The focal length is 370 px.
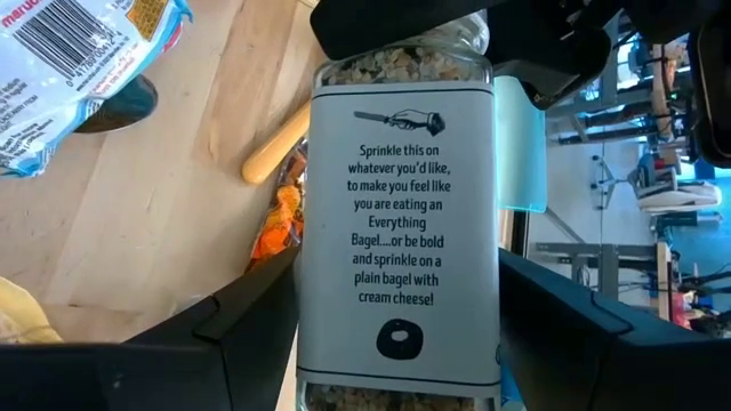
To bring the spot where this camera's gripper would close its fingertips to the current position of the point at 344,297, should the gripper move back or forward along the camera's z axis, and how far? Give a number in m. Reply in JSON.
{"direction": "back", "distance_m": 0.031}

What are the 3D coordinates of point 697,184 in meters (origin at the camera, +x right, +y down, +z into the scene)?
(3.462, -0.192, 3.823)

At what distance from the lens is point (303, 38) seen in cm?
29.7

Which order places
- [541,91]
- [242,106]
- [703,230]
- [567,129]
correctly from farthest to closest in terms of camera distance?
[703,230]
[567,129]
[242,106]
[541,91]

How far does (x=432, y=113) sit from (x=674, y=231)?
5.217 m

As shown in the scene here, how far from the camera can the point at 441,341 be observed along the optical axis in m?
0.074

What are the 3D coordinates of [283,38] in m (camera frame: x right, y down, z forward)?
(-0.062, -0.126, 0.283)

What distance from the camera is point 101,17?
158mm

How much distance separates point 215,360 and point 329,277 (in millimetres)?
29

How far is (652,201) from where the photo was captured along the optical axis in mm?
3966

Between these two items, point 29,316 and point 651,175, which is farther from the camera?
point 651,175

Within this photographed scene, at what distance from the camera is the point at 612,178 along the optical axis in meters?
4.352

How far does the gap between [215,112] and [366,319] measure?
0.687 feet

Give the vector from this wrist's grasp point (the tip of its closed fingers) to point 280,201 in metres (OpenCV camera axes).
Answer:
(-0.070, -0.020, 0.156)

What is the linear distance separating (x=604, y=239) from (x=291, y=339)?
199.14 inches

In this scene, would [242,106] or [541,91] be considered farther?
[242,106]

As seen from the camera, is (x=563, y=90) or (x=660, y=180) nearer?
(x=563, y=90)

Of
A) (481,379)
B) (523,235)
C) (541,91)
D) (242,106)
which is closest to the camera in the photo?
(481,379)

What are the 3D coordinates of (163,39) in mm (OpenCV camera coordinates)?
(-101, -83, 186)

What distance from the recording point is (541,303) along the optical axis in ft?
0.247

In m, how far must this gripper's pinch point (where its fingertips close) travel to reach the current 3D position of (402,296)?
0.033

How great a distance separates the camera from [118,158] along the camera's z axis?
0.659 feet

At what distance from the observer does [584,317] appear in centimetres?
6.4

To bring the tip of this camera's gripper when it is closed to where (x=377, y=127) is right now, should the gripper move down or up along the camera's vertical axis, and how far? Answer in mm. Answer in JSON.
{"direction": "up", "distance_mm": 35}

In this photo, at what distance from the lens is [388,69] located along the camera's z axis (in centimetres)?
8.5

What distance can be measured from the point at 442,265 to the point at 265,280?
0.126ft

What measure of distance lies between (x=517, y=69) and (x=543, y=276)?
0.084 metres
